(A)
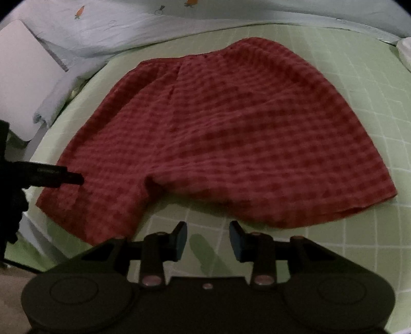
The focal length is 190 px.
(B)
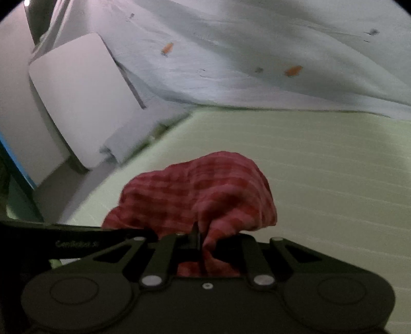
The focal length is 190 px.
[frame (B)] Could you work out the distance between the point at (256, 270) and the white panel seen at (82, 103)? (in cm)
83.1

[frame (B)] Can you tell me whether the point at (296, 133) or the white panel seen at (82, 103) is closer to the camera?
point at (296, 133)

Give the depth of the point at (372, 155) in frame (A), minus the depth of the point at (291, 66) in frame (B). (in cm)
-29.3

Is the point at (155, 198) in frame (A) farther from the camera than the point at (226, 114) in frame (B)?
No

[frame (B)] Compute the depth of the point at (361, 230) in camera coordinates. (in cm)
20.4

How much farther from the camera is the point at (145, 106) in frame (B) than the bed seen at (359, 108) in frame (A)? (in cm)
65.1

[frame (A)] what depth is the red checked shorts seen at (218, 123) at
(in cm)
20.9

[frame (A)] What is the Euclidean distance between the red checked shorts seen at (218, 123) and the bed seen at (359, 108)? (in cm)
19.2

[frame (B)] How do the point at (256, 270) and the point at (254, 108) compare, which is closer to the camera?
point at (256, 270)

